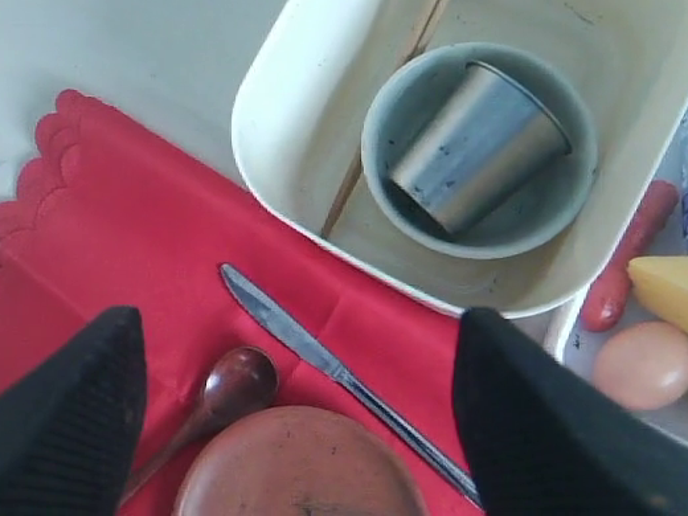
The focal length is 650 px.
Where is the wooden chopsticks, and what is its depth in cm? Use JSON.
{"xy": [431, 3], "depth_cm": 45.2}
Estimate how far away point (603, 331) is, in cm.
37.0
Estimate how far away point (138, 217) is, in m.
0.445
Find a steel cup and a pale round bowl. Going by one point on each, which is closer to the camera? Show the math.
Steel cup: pixel (474, 146), depth ≈ 34.8 cm
Pale round bowl: pixel (381, 151), depth ≈ 39.0 cm
Depths: 34.8 < 39.0
Closer: steel cup
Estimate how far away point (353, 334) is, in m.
0.400
